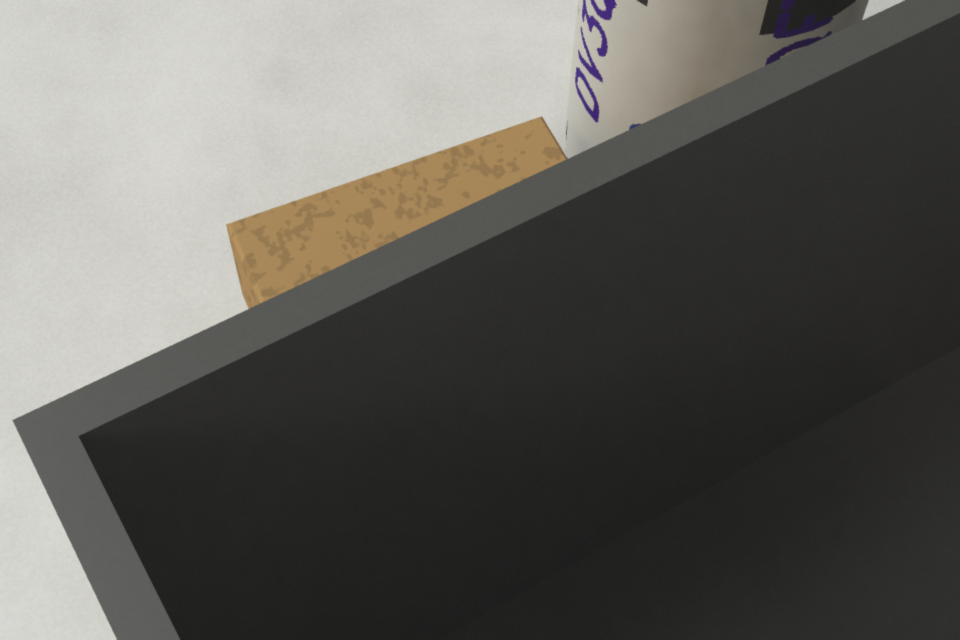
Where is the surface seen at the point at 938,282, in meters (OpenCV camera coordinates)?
(0.079, -0.006, 0.248)

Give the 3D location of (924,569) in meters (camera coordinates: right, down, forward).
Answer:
(0.080, 0.045, 0.261)

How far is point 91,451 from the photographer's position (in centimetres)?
14.6

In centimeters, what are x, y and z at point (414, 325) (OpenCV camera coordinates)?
(-0.7, 0.1, 16.1)

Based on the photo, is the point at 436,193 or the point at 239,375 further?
the point at 436,193

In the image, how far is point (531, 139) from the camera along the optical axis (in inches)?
11.11

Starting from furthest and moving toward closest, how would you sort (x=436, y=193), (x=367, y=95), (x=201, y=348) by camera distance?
(x=367, y=95), (x=436, y=193), (x=201, y=348)

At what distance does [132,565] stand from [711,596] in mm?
145

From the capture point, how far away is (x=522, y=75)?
32.5cm

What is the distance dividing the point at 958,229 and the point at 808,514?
0.063 meters

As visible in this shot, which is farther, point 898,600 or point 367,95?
point 367,95

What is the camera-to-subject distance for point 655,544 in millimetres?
263

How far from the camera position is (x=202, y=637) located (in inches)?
7.74

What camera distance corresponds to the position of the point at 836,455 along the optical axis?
27.3 cm

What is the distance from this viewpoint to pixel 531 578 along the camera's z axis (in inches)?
9.99

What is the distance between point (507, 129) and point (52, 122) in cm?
10.5

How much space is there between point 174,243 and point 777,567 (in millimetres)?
138

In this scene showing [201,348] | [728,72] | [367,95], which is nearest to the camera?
[201,348]

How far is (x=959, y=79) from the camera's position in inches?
7.41

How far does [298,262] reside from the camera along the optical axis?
266 millimetres

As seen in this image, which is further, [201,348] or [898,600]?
[898,600]

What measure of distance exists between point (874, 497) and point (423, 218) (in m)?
0.099

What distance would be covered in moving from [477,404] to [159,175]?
0.147 m
